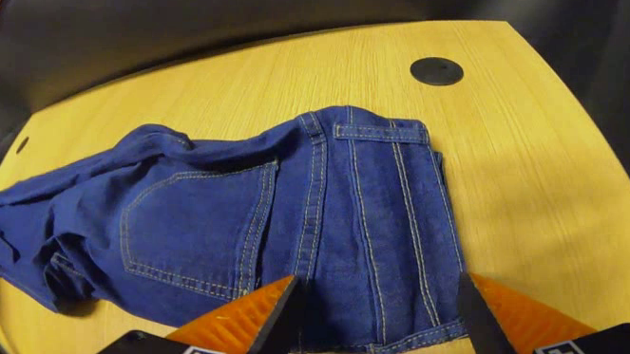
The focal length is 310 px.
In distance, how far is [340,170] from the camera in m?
0.200

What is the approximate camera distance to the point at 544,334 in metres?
0.070

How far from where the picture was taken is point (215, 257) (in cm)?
18.2

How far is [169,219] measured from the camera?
20.5cm

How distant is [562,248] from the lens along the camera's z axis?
154 millimetres

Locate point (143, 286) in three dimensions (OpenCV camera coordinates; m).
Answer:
(-0.120, 0.081, 0.176)

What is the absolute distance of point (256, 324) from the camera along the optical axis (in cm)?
10.5

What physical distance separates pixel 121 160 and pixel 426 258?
26.0cm

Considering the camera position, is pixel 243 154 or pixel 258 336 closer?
pixel 258 336

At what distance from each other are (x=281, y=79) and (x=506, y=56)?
0.912ft

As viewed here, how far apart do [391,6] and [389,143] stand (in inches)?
12.98

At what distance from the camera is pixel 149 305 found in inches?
6.76

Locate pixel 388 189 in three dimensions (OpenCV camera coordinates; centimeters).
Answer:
(4.4, 0.8, 18.5)

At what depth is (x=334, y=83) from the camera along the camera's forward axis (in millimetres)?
318

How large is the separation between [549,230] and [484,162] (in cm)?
7.9

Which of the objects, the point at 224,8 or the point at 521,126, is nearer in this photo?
the point at 521,126

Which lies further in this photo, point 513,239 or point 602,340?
point 513,239
